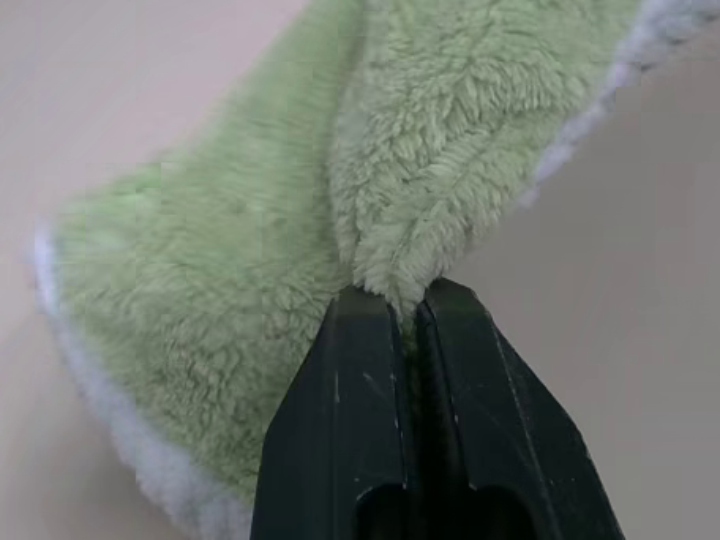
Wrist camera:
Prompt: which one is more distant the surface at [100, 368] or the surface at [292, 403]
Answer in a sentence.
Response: The farther one is the surface at [100, 368].

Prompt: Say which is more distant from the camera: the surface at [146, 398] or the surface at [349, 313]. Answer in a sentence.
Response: The surface at [146, 398] is farther.

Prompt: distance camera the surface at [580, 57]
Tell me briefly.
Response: 3.7 in or so.

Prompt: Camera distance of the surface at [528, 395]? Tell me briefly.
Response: 2.7 in, roughly.

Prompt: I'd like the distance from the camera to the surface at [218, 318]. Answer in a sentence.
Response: The surface at [218, 318] sits about 4.1 in away.

